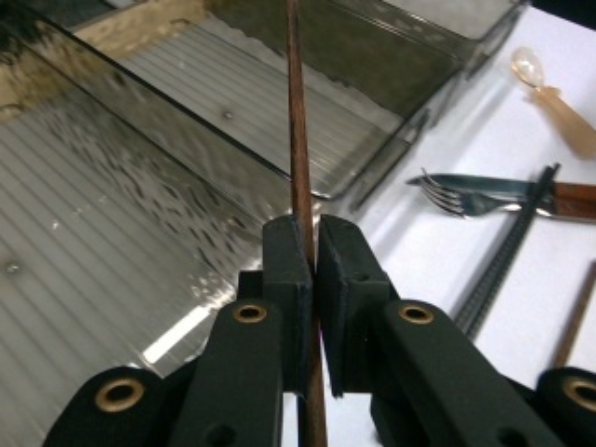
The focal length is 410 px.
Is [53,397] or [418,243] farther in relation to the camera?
[418,243]

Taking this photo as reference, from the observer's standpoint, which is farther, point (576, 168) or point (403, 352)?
point (576, 168)

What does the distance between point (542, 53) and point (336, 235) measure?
0.434 metres

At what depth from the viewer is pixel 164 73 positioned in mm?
329

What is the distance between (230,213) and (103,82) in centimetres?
12.5

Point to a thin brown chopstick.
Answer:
[298,140]

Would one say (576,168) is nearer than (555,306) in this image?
No

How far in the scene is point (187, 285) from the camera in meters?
0.224

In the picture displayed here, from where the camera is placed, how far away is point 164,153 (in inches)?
7.16

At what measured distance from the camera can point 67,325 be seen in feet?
0.661

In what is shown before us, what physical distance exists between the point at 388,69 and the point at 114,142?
0.201 m

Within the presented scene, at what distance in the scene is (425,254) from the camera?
0.861 feet

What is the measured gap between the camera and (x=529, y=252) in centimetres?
27.6

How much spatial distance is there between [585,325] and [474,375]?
0.244 m

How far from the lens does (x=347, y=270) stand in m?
0.082

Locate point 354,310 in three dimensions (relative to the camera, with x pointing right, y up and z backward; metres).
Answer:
(0.011, -0.017, -0.079)

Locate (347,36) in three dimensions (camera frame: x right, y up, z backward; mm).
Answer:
(36, 139, -301)

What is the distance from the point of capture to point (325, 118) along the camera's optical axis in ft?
1.053
